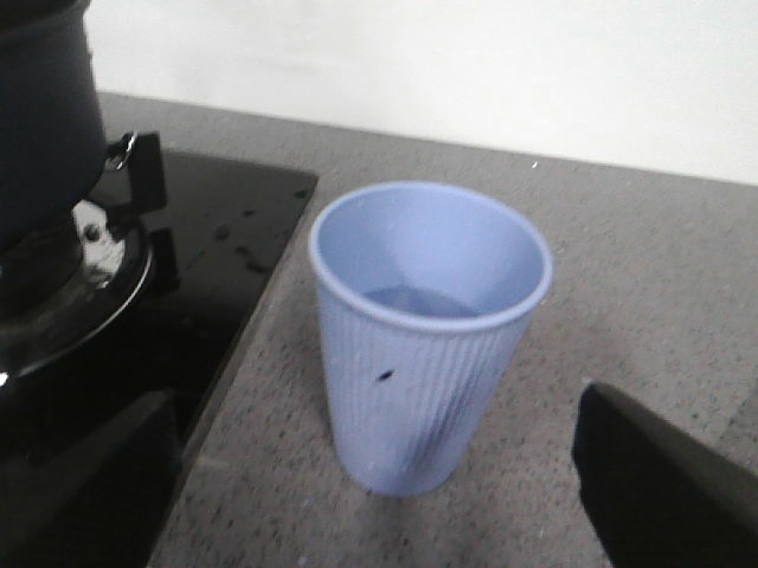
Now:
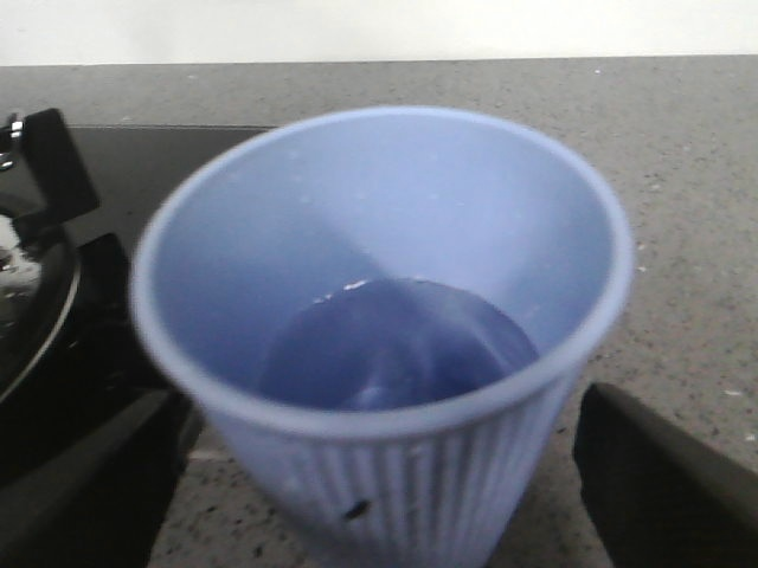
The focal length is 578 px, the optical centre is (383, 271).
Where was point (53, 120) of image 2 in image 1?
[154, 141]
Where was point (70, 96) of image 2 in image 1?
[125, 118]
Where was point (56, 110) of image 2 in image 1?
[156, 135]
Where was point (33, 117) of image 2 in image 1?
[142, 137]
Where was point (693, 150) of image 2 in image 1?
[591, 231]
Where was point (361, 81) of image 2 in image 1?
[360, 144]
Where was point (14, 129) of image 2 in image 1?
[130, 143]
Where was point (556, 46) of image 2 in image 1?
[507, 142]
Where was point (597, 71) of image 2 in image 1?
[534, 166]
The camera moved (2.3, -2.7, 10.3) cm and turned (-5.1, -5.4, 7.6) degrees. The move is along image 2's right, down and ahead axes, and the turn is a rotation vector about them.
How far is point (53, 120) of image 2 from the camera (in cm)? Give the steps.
In image 1: (154, 141)
Lens distortion: small
With the camera's turn undone = (154, 141) rotated by (5.1, 5.4, -7.6) degrees = (192, 119)
Shift in x = 192 - 53 = 139 px
Pixels from centre = 192 - 383 = -191 px
Depth = (focal length × move right - pixels from centre × move ahead) / shift = (578 × 2.3 - (-191) × 10.3) / 139 = (1329.4 - (-1967.3)) / 139 = 3296.7 / 139 = 23.7 cm
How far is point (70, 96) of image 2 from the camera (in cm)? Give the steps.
In image 1: (125, 118)
Lens distortion: small
With the camera's turn undone = (125, 118) rotated by (5.1, 5.4, -7.6) degrees = (162, 101)
Shift in x = 162 - 70 = 92 px
Pixels from centre = 162 - 383 = -221 px
Depth = (focal length × move right - pixels from centre × move ahead) / shift = (578 × 2.3 - (-221) × 10.3) / 92 = (1329.4 - (-2276.3)) / 92 = 3605.7 / 92 = 39.2 cm
